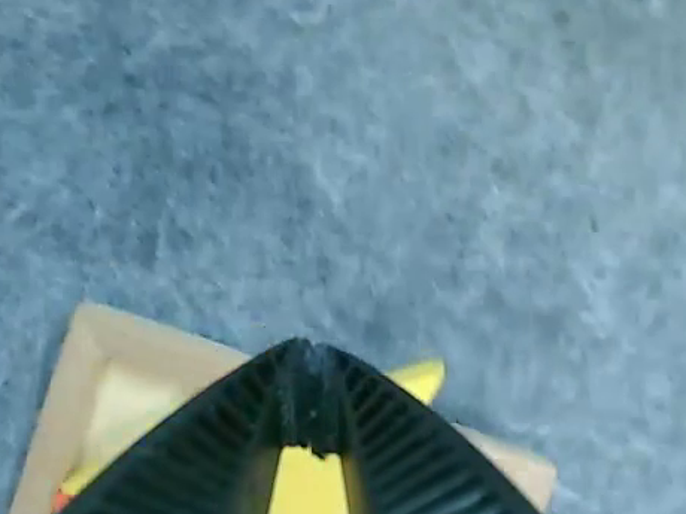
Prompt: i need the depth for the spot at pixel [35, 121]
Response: 17.8 cm

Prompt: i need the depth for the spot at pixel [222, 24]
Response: 17.5 cm

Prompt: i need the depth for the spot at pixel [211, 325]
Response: 18.0 cm

